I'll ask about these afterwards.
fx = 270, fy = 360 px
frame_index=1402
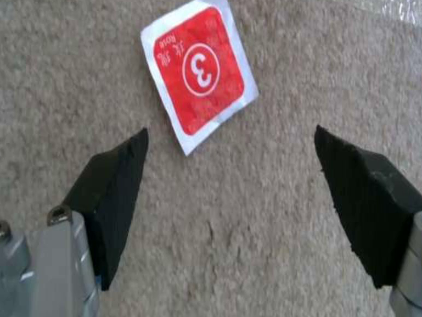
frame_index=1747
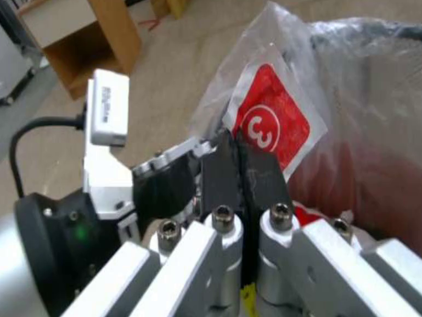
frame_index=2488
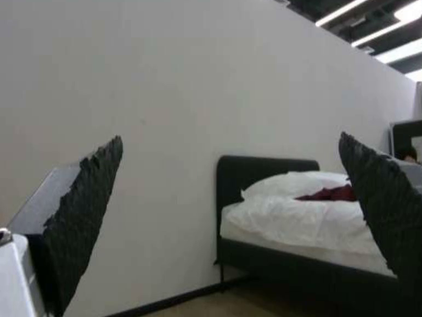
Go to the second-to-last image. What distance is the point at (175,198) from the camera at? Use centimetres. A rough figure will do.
19
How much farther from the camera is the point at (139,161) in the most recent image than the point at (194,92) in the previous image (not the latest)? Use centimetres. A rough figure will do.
60
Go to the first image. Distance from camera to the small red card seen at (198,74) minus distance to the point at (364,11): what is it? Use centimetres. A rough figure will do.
-5
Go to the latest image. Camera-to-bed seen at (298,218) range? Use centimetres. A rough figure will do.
156
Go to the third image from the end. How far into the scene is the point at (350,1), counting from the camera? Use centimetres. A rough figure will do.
19
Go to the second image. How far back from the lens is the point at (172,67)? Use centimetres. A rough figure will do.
144
